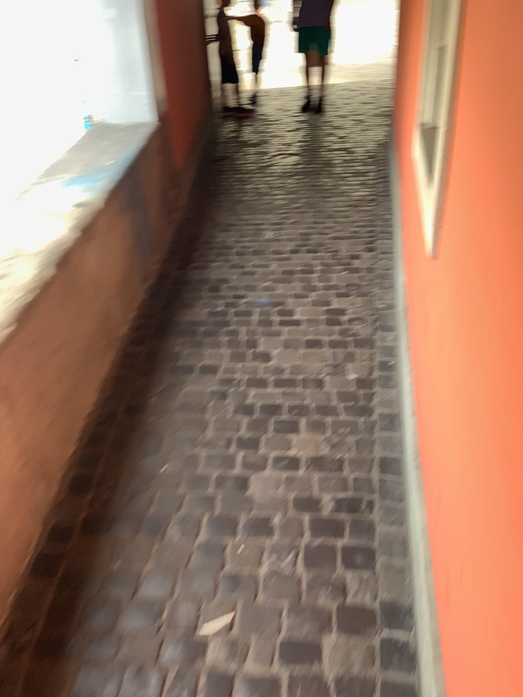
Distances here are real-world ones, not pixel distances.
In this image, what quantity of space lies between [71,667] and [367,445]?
1108 mm

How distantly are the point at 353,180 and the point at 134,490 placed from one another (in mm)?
3301

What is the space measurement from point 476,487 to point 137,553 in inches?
44.3

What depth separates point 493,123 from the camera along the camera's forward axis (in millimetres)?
820

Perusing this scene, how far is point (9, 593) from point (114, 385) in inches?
39.0

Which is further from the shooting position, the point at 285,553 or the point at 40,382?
the point at 40,382

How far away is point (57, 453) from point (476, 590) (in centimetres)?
142

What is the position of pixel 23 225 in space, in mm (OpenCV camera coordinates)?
(-912, -469, 2300)

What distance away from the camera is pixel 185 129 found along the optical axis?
188 inches

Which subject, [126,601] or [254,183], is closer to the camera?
[126,601]

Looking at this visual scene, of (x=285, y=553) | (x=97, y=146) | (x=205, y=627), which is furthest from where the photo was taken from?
(x=97, y=146)

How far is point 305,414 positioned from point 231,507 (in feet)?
1.69

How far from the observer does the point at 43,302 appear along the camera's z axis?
6.17 ft

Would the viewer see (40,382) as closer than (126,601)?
No

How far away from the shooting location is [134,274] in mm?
2956

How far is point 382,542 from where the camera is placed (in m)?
1.72

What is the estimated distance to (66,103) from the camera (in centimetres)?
380

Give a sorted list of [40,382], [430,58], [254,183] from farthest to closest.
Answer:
[254,183]
[40,382]
[430,58]

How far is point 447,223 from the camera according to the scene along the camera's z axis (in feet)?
4.33

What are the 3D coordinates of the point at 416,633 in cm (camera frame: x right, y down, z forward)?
(37, 68, 146)

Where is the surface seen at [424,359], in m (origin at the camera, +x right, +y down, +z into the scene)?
(0.41, 0.03, 1.52)

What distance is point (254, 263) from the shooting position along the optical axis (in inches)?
133

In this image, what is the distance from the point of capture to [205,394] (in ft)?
7.74
